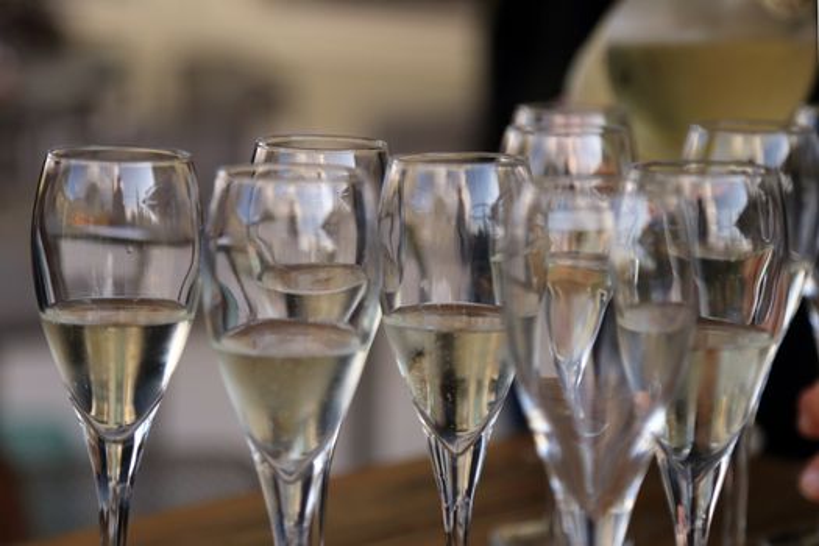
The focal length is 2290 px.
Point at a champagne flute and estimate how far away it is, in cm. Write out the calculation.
Pixel: (568, 116)
Endpoints: (512, 114), (627, 116)
Apparent size = √((627 - 512)² + (116 - 114)²) = 115 px
Real size ≈ 5.1 cm
Distance from the camera = focal length · real size / apparent size = 2290 · 5.1 / 115 = 101.6 cm
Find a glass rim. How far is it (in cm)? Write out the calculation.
Pixel: (119, 155)
Endpoints: (47, 155), (191, 156)
Apparent size = √((191 - 47)² + (156 - 155)²) = 144 px
Real size ≈ 4.9 cm
Distance from the camera = focal length · real size / apparent size = 2290 · 4.9 / 144 = 77.9 cm
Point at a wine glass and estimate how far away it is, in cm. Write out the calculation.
Pixel: (326, 153)
Endpoints: (256, 145), (386, 159)
Apparent size = √((386 - 256)² + (159 - 145)²) = 131 px
Real size ≈ 4.8 cm
Distance from the camera = focal length · real size / apparent size = 2290 · 4.8 / 131 = 83.9 cm
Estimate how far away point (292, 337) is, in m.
0.735
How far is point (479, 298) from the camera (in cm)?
76.3
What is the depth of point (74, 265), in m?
0.772
